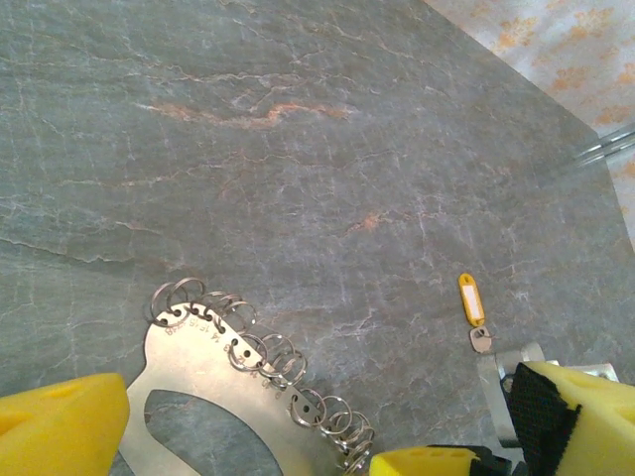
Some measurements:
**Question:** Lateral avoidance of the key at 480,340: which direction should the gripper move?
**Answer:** left

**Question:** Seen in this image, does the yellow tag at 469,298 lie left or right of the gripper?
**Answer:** right

